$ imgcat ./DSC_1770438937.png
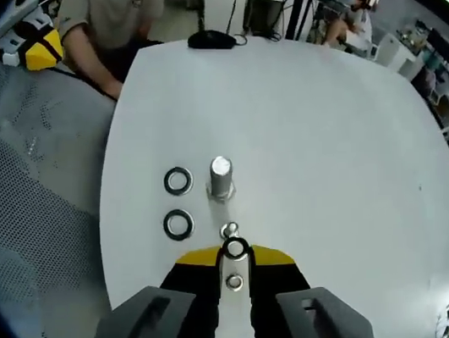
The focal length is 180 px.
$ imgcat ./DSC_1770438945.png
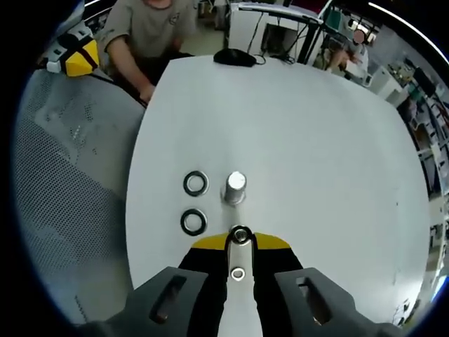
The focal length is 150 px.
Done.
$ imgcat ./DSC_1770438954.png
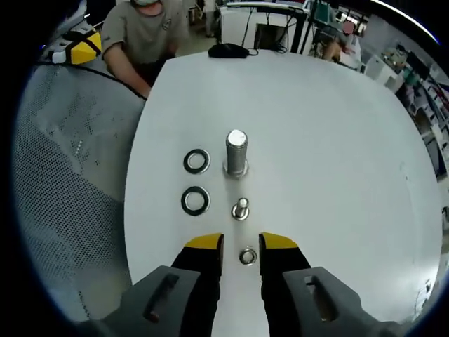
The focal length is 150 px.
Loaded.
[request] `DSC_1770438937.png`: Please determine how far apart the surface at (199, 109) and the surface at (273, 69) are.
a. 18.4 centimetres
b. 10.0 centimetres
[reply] a. 18.4 centimetres
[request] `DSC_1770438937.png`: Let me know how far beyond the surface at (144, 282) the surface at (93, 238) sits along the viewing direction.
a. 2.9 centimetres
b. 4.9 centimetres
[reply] a. 2.9 centimetres
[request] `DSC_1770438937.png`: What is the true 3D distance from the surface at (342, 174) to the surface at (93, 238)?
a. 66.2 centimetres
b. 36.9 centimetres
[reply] b. 36.9 centimetres
